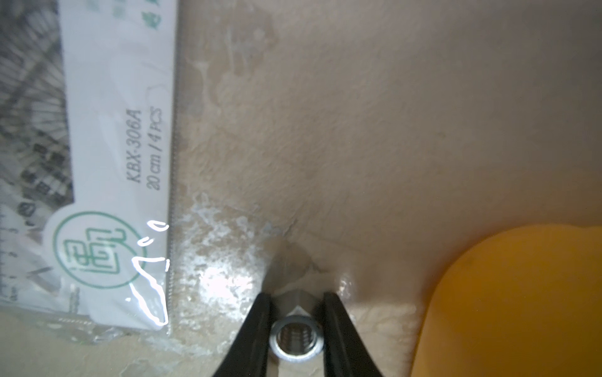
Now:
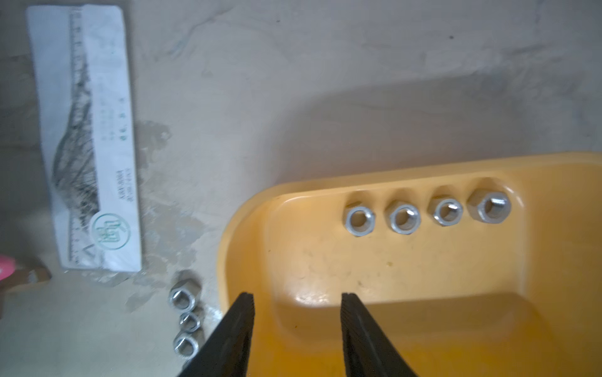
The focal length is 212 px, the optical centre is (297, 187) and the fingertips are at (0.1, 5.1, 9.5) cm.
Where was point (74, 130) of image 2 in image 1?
out of view
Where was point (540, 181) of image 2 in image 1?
out of view
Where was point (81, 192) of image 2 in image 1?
[24, 149]
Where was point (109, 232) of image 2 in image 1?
[97, 252]
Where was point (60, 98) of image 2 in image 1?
out of view
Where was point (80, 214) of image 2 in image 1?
[20, 198]
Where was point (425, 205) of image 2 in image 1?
out of view
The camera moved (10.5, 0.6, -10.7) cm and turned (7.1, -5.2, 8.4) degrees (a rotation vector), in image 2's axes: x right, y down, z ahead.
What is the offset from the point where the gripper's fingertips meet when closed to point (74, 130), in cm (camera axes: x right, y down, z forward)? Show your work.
Match in image 1: out of view, so can't triangulate
Depth ≈ 18.3 cm
Right of the camera ≈ -19.4 cm
Down from the camera ≈ -4.5 cm
Offset = (right, down, depth) - fingertips = (-19.4, -4.5, 18.3) - (0.1, 5.1, 9.5) = (-19.5, -9.6, 8.8) cm
Between the fingers? no
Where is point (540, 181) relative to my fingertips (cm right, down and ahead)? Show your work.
Match in image 1: out of view, so can't triangulate
Depth ≈ 15.6 cm
Right of the camera = (x - centre x) * depth / focal length = (540 - 297) * 15.6 / 212 = 17.9 cm
Down from the camera = (y - centre y) * depth / focal length = (181 - 187) * 15.6 / 212 = -0.4 cm
Offset = (right, down, depth) - fingertips = (17.9, -0.4, 15.6) - (0.1, 5.1, 9.5) = (17.8, -5.5, 6.1) cm
Between the fingers? no
